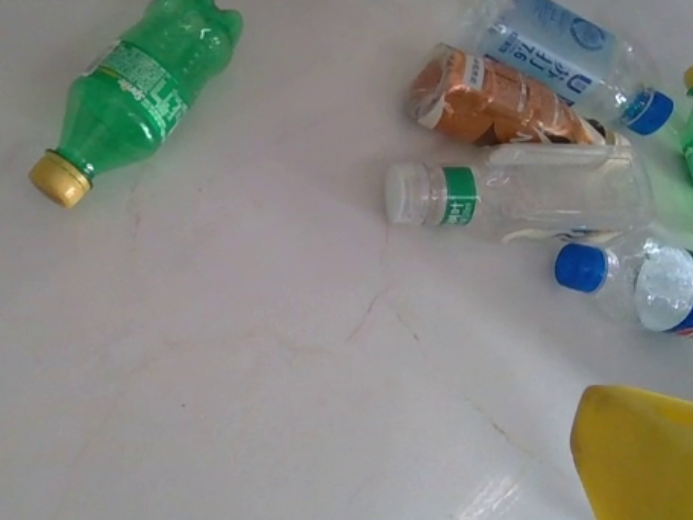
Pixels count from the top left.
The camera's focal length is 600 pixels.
With x increasing toward the image's left edge, which of the orange-brown bottle @ (470, 99) or the green plastic bottle @ (131, 99) has the smaller x? Format: JSON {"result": "the orange-brown bottle"}
Sweeping across the picture rightward, which of the blue-capped bottle @ (517, 28) or the green plastic bottle @ (131, 99) gets touched last? Format: JSON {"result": "the blue-capped bottle"}
Placing a thin print of this photo face down on a lightbox and looking down through the paper, which side would the blue-capped bottle @ (517, 28) appear on: left or right? Format: JSON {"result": "left"}
